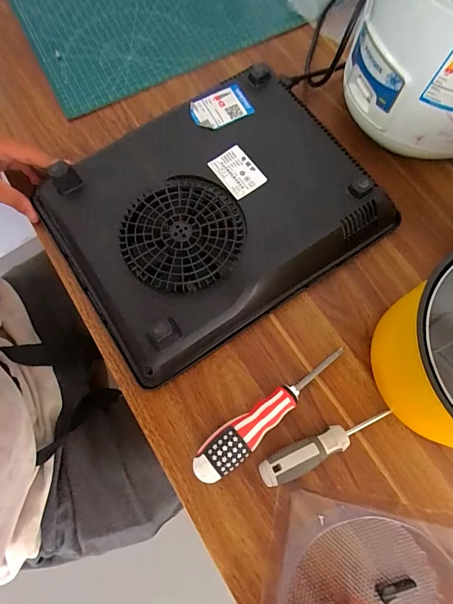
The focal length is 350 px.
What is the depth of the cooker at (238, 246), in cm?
38.4
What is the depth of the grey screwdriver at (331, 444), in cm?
33.1
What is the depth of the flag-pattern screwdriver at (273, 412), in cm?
34.0
